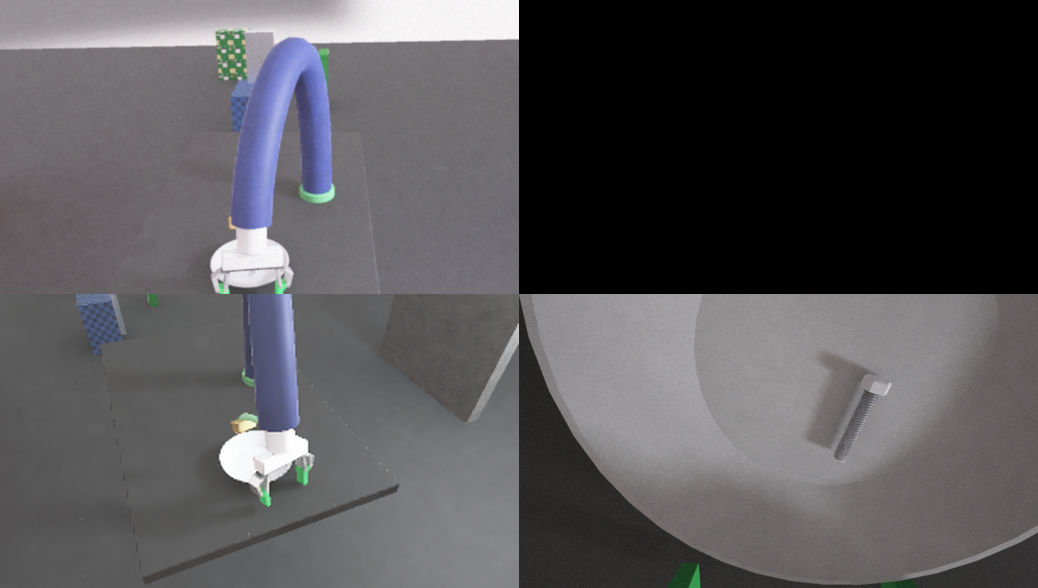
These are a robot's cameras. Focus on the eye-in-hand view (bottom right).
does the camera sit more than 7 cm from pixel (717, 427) Yes
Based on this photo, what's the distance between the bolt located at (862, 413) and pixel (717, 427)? That's roughly 5 cm.
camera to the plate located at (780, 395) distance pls The camera is 9 cm from the plate located at (780, 395).
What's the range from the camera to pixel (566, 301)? 6 cm or so.
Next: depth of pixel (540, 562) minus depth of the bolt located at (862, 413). 7 cm, approximately.
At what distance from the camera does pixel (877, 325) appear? Depth: 8 cm.
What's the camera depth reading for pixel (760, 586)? I'd say 15 cm.
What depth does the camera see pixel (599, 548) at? 14 cm from the camera.
